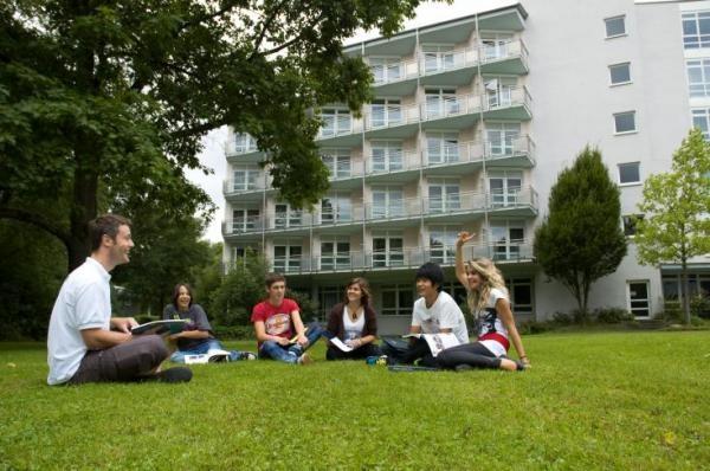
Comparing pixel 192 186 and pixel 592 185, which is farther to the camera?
pixel 592 185

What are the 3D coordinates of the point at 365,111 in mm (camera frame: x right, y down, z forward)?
(638, -7841, 36531)

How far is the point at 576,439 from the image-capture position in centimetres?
312

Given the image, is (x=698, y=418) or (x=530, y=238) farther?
(x=530, y=238)

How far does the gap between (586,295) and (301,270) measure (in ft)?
53.7

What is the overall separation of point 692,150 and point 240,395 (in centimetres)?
2723

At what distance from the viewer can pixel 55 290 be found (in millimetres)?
25672

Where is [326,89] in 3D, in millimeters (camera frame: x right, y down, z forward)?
(-834, -4205, 16578)

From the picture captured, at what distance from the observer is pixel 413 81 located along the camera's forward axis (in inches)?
1377

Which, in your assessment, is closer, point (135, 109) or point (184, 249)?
point (135, 109)

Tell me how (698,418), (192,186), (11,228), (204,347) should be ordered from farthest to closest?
(11,228), (192,186), (204,347), (698,418)

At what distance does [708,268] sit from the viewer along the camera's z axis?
29719 mm

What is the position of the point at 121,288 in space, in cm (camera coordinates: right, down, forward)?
(-1643, 370, 4050)

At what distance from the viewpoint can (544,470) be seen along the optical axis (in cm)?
264

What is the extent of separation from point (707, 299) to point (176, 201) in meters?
25.6

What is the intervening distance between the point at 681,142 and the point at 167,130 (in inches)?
1041

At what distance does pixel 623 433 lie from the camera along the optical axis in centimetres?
329

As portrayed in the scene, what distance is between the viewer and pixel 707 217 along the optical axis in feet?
88.6

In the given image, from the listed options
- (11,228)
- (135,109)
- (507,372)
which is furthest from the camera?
(11,228)

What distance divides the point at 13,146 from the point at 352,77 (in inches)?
362

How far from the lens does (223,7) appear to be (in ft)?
51.6

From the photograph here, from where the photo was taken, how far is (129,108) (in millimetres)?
12250

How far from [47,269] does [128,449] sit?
26064 millimetres
